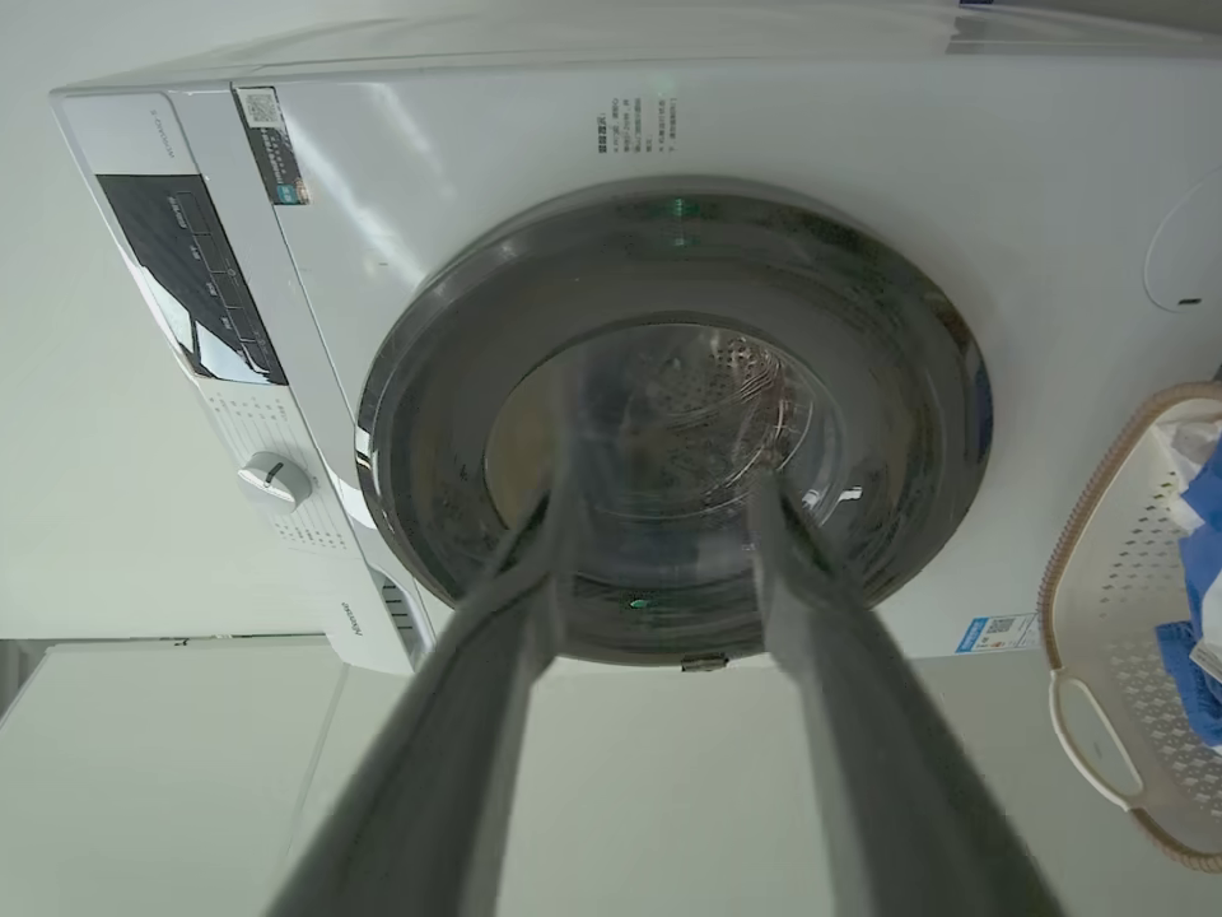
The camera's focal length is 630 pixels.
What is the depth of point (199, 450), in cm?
122.2
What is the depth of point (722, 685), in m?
1.49
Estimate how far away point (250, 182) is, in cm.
37.7
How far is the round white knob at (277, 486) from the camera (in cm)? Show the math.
Actual size ≈ 5.2 cm
Edges: (251, 459), (296, 505)
Size in the image = √((296 - 251)² + (505 - 459)²) = 64 px
Distance = focal length × actual size / size in the image = 630 × 5.2 / 64 = 51.2 cm
